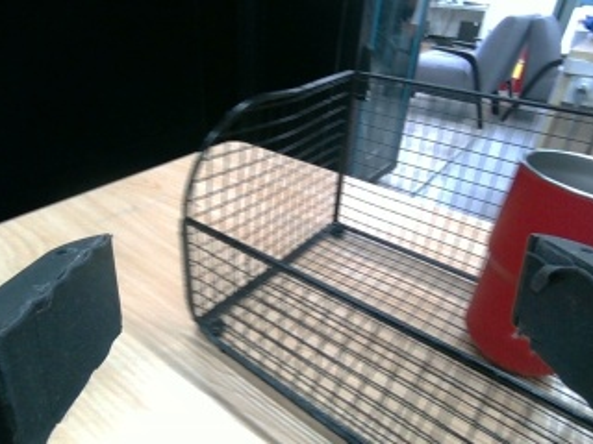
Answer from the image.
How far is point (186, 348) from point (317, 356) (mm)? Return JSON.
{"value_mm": 93}
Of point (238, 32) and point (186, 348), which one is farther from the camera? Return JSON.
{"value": "point (238, 32)"}
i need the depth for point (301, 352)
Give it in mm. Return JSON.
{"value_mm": 284}
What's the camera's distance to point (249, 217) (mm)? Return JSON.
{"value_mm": 442}
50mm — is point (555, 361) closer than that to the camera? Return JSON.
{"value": false}
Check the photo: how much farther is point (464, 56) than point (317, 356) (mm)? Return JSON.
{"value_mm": 2706}
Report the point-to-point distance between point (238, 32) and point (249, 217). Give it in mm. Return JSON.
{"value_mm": 1187}
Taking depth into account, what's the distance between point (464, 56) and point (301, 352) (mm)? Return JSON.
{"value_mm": 3243}
